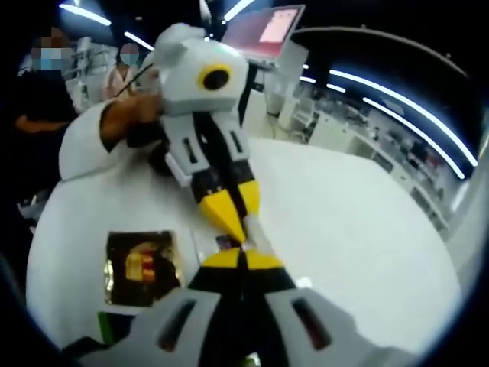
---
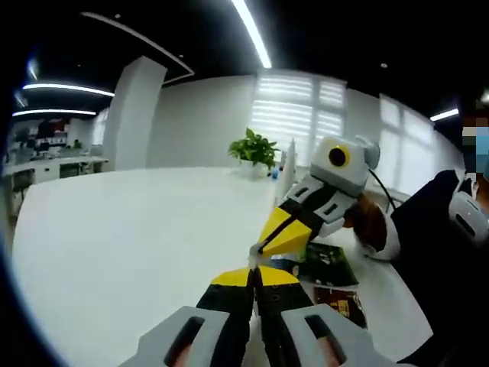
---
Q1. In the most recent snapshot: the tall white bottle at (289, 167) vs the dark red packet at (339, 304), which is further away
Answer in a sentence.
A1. The tall white bottle sits farther back.

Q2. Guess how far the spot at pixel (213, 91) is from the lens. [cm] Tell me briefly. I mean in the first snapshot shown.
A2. Estimated at 12.0 centimetres.

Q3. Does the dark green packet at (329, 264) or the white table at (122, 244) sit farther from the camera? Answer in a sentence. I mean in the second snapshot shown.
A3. The farther one is the dark green packet.

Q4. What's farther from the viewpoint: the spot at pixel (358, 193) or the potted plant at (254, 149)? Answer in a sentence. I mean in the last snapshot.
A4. The potted plant at (254, 149) sits farther back.

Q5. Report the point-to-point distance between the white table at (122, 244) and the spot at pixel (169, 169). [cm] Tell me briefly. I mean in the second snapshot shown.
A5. Just about 99.5 centimetres.

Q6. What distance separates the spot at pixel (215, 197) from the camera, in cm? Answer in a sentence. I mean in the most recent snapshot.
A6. I'd say 50.0 centimetres.

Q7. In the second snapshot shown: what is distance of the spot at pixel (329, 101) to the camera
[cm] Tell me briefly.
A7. Depth: 211.0 centimetres.

